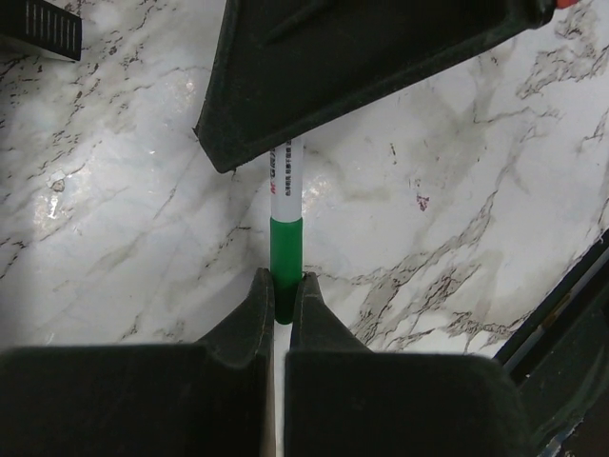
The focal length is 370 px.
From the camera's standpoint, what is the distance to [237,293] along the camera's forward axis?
160mm

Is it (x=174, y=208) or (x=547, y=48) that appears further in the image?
(x=547, y=48)

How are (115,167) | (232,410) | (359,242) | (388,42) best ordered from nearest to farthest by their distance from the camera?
1. (232,410)
2. (388,42)
3. (115,167)
4. (359,242)

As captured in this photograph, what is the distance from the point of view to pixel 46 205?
13.0 cm

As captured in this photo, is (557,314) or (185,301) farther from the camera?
(557,314)

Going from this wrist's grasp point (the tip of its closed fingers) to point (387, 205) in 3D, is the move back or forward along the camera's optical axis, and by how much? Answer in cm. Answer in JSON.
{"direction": "forward", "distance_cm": 2.9}

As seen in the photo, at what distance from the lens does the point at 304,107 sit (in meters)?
0.09

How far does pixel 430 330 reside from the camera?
0.657ft

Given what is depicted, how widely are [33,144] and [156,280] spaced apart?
0.06 meters

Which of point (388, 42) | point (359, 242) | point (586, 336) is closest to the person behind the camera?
point (388, 42)

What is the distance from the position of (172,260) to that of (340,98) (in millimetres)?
95

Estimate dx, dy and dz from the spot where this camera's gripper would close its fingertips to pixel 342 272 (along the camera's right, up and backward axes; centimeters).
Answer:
(2.3, 0.0, -2.7)

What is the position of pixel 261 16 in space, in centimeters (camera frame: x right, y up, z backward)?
(-1.1, 5.0, -8.6)

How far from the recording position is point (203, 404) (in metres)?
0.04

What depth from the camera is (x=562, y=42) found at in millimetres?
202

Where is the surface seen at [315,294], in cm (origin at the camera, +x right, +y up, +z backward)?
(0.3, -1.9, -11.6)

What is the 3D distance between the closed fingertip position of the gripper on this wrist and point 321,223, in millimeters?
32

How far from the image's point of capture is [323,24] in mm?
85

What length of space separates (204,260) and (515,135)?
0.572 feet

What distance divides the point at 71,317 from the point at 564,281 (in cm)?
26.8

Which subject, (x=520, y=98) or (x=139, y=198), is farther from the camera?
(x=520, y=98)

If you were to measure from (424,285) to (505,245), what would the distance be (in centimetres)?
5.7

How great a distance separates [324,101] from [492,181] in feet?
0.47

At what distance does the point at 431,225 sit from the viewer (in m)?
0.19

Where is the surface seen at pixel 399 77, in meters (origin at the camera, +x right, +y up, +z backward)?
(0.021, 0.035, -0.083)

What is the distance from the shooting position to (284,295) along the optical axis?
0.375ft

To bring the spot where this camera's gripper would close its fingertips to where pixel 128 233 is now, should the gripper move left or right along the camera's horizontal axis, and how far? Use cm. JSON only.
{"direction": "left", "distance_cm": 6.1}
